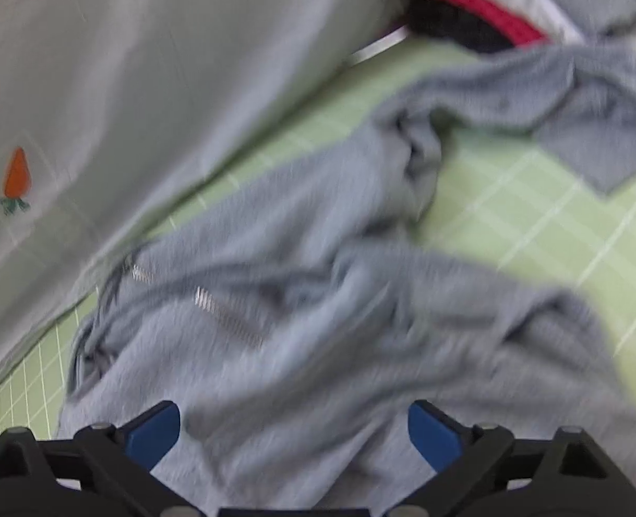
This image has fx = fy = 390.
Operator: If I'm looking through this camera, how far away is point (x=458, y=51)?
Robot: approx. 398mm
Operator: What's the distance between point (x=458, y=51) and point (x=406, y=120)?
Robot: approx. 196mm
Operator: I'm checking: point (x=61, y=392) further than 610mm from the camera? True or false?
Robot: false
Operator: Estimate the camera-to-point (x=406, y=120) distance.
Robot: approx. 297mm
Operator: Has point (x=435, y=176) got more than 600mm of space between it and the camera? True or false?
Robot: false
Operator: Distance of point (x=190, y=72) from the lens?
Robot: approx. 325mm
